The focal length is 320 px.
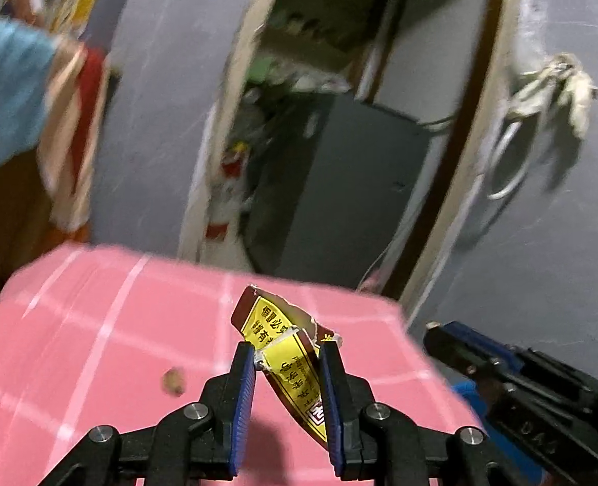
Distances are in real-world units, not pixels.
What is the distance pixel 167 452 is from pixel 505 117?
3.400ft

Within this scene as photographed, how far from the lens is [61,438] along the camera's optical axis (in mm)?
125

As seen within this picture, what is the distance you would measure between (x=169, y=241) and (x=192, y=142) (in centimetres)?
23.2

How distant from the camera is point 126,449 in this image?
0.194 feet

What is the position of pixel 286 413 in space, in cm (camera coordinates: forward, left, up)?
(22.8, 0.9, -13.8)

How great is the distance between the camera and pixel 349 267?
133.2cm

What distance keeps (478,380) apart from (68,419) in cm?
24.9

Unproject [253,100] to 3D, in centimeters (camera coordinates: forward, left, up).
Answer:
(151.0, 22.7, 74.6)

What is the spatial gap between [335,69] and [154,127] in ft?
5.32

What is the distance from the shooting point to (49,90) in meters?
0.23

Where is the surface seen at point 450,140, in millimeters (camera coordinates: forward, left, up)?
(910, -496, 342)

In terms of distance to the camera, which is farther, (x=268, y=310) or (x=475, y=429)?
(x=268, y=310)

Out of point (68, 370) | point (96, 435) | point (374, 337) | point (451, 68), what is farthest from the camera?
point (451, 68)

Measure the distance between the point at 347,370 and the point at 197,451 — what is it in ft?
0.87

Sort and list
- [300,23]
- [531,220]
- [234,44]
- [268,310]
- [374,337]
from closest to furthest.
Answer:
[268,310] → [374,337] → [234,44] → [531,220] → [300,23]

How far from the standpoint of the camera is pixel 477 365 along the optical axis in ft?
0.45

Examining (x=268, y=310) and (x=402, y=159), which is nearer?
(x=268, y=310)

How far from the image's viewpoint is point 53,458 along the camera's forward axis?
11.0 centimetres

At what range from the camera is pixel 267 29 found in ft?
5.19

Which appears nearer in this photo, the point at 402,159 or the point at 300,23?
the point at 402,159

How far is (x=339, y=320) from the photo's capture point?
1.256 ft

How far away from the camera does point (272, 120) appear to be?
4.894ft

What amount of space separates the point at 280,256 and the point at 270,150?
22.72 inches
